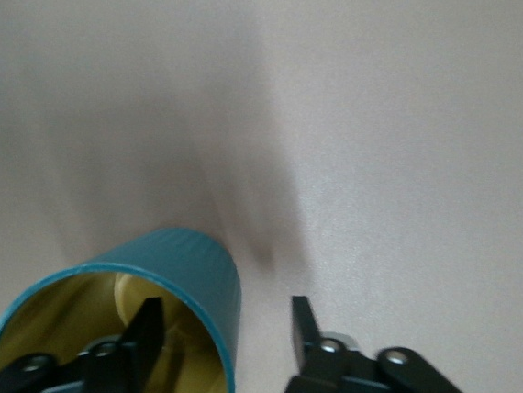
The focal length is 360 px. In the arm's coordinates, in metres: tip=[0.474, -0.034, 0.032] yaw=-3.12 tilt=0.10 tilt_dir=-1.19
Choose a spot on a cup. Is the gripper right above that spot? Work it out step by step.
Cup: at (195, 264)
Where the gripper would land: (226, 314)
Gap right in the picture ≈ -0.010 m
Gap up in the picture ≈ 0.027 m
Picture right, in the arm's axes = (cos(yaw), sin(yaw)) = (cos(-3.12), sin(-3.12)) = (-1.000, -0.022)
Picture up, in the arm's axes = (-sin(yaw), cos(yaw)) = (0.022, -1.000)
Move = gap right × picture right + gap up × picture up = -0.010 × (-1.000, -0.022) + 0.027 × (0.022, -1.000) = (0.011, -0.027) m
Goal = tip + move = (0.474, -0.034) + (0.011, -0.027) = (0.485, -0.061) m
Distance to move = √(0.011² + (-0.027)²) = 0.029 m
Lined up (within 0.02 m)? 0.029 ≥ 0.02, so no
